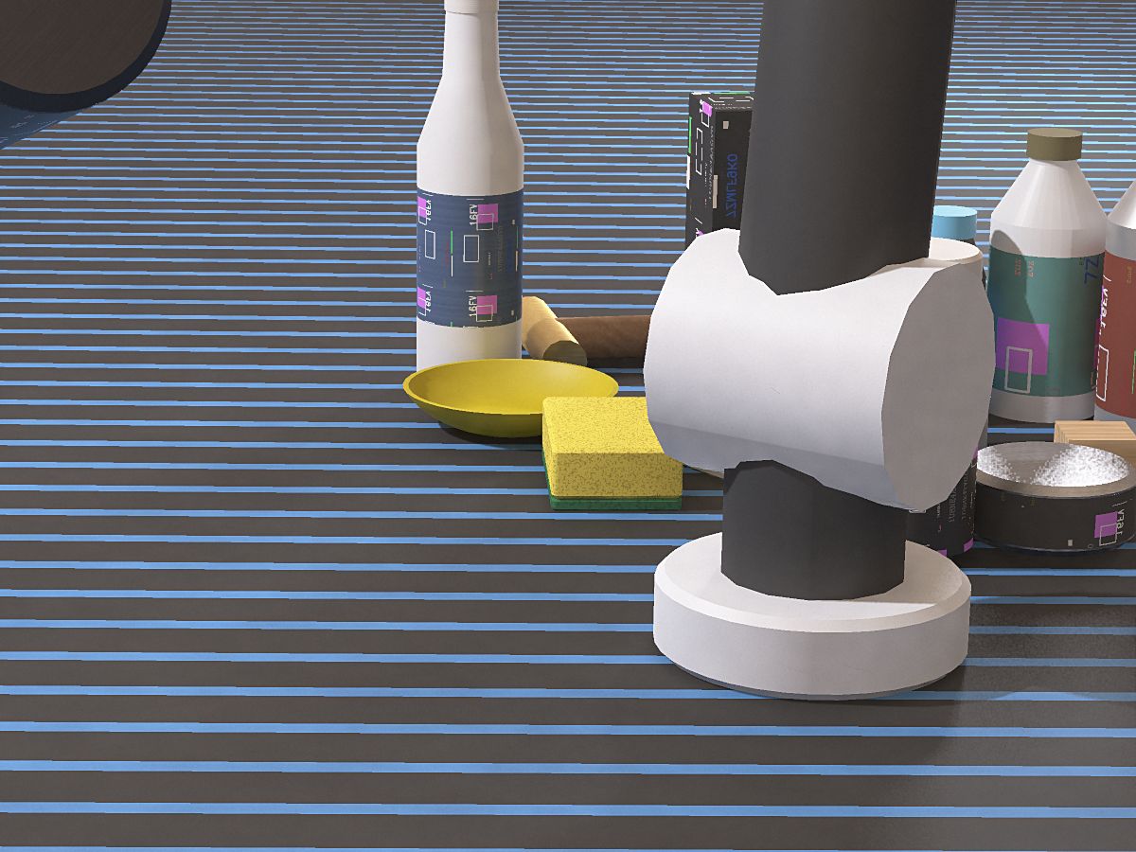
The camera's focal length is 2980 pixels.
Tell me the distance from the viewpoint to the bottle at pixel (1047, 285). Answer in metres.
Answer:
1.62 metres
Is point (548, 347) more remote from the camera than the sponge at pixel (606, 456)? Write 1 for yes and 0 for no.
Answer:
1
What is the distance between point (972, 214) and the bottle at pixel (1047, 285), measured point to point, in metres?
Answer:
0.06 metres
